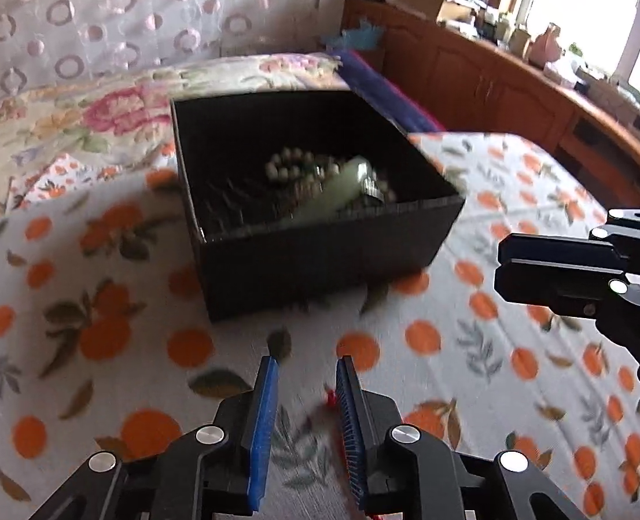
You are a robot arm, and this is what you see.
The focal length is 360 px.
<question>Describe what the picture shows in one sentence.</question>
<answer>Gripper jaws reach toward an open box holding beaded items, set on a cloth printed with orange fruit and leaves, with a cluttered wooden cabinet by a window behind.</answer>
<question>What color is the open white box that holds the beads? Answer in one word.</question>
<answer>Black</answer>
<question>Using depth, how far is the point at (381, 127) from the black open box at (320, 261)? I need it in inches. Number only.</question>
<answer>4.3</answer>
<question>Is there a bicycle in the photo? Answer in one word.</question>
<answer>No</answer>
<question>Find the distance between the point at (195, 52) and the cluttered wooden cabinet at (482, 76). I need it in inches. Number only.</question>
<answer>57.5</answer>
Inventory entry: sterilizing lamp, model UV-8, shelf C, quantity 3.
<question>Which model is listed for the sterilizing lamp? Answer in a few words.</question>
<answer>Model UV-8</answer>
